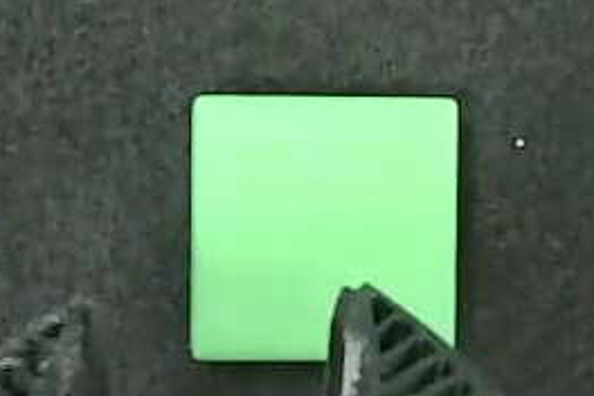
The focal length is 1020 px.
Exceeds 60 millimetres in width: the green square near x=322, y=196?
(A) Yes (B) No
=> (B) No
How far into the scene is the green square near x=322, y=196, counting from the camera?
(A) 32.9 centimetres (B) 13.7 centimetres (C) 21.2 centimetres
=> (B) 13.7 centimetres
